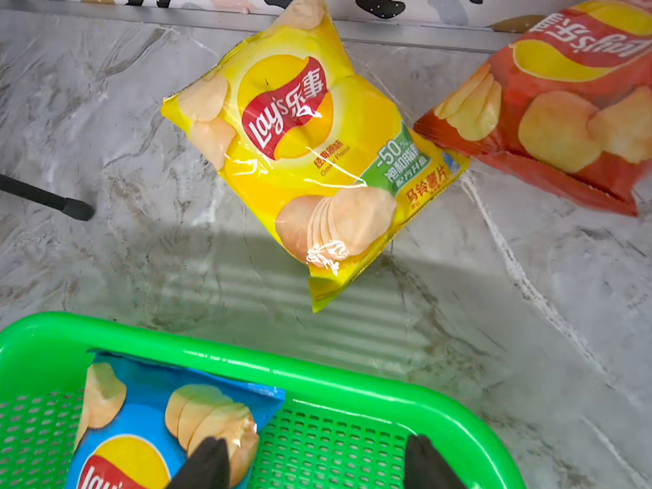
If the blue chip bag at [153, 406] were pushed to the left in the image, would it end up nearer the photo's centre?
no
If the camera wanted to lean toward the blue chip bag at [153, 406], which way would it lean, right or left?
left
